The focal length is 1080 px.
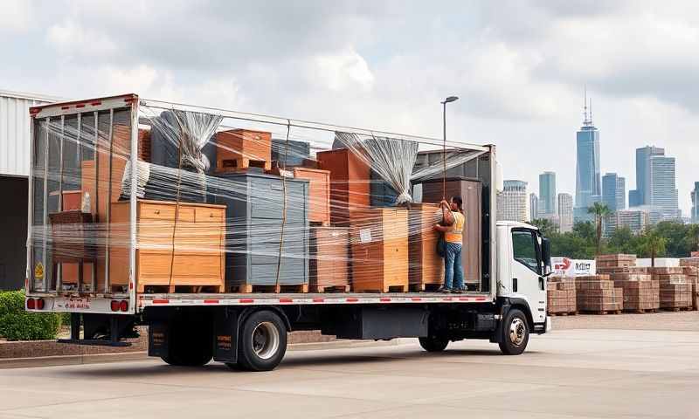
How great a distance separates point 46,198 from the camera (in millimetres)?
15648

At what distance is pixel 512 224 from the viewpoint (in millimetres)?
20453

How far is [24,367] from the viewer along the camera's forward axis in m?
17.4

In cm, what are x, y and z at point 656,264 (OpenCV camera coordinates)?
(2040, 368, 7162)

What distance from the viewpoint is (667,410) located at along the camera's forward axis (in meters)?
11.4

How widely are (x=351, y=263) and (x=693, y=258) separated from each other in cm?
5308

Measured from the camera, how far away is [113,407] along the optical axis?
38.6ft

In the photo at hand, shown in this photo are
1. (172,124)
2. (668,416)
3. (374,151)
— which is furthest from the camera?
(374,151)

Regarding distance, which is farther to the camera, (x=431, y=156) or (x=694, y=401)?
(x=431, y=156)

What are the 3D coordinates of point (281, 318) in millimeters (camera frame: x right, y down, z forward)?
(-1017, 1634, 16203)

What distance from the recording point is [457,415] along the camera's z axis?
11031mm

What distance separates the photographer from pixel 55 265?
15.5 meters

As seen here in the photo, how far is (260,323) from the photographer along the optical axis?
51.8 feet

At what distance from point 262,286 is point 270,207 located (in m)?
1.19

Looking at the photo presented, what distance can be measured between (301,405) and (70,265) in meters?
5.01

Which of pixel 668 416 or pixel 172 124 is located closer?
pixel 668 416

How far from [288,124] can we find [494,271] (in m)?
5.66

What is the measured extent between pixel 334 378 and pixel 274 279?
1.70 m

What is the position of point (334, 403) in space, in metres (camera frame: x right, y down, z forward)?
(-0.17, 2.17, 12.03)

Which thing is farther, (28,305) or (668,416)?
(28,305)

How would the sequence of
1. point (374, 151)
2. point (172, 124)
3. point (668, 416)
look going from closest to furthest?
1. point (668, 416)
2. point (172, 124)
3. point (374, 151)

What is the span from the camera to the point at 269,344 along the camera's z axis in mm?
16156

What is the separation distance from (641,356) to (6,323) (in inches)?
449
